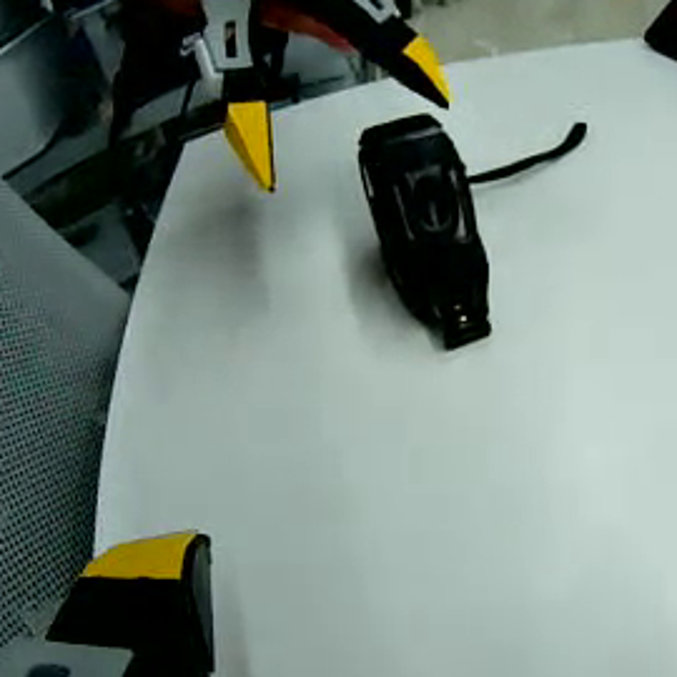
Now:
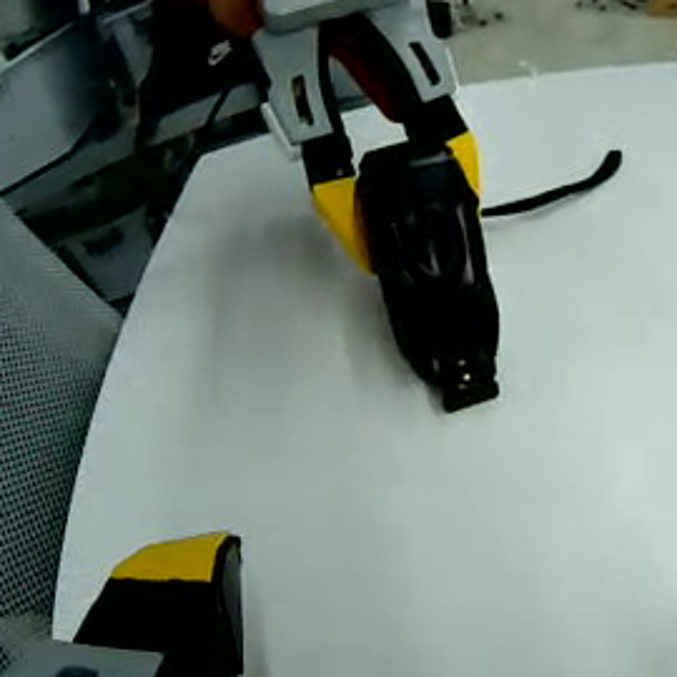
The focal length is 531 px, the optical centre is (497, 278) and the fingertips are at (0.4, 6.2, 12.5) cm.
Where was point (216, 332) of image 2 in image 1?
[225, 306]
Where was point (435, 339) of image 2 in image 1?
[433, 288]
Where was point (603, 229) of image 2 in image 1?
[571, 196]
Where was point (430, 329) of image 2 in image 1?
[429, 280]
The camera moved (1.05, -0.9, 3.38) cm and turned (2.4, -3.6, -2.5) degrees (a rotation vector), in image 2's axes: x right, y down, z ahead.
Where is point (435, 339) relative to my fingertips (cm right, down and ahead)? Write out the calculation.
Match in image 1: (433, 288)
Lens distortion: small
With the camera's turn undone = (433, 288) rotated by (-2.4, 3.6, 2.5) degrees = (466, 308)
Disparity in x = 466 - 435 = 31 px
Pixels from centre = 466 - 497 = -31 px
Depth = (focal length * move right - pixels from centre * move ahead) / disparity = (531 * 1.05 - (-31) * 3.38) / 31 = (557.55 - (-104.78)) / 31 = 662.33 / 31 = 21.4 cm
Right of the camera = (x - centre x) * depth / focal length = (435 - 497) * 21.4 / 531 = -2.5 cm
Down from the camera = (y - centre y) * depth / focal length = (339 - 278) * 21.4 / 531 = 2.5 cm
Offset = (right, down, depth) - fingertips = (-2.5, 2.5, 21.4) - (0.4, 6.2, 12.5) = (-2.9, -3.7, 8.9) cm
Would closing now pinch that exact spot? no
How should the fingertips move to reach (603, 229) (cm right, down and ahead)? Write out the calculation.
Match in image 1: (571, 196)
Lens distortion: small
With the camera's turn undone = (571, 196) rotated by (-2.4, 3.6, 2.5) degrees = (608, 222)
Disparity in y = 222 - 229 = -7 px, too small to triangulate
Depth ~ 30.9 cm
Right of the camera = (x - centre x) * depth / focal length = (603 - 497) * 30.9 / 531 = 6.2 cm
Down from the camera = (y - centre y) * depth / focal length = (229 - 278) * 30.9 / 531 = -2.9 cm
Offset = (right, down, depth) - fingertips = (6.2, -2.9, 30.9) - (0.4, 6.2, 12.5) = (5.8, -9.1, 18.4) cm
Would closing now pinch that exact spot? no
